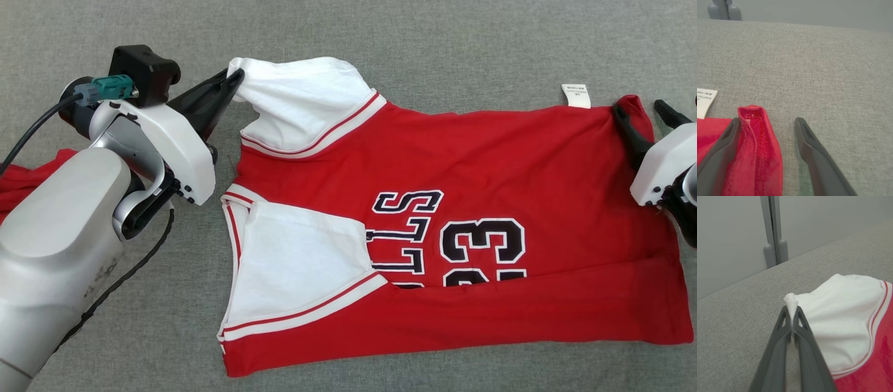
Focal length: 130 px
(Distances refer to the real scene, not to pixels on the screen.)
### Based on this photo, what's the distance between the spot at pixel <814, 76> and the spot at pixel <737, 91>?
About 7.4 centimeters apart.

### Please report the distance between the lens and the spot at pixel <737, 91>.
10.9 centimeters, roughly.

### Please estimate how far the spot at pixel <793, 20> lies from the spot at pixel <721, 96>.
Around 44.3 centimeters, point to point.

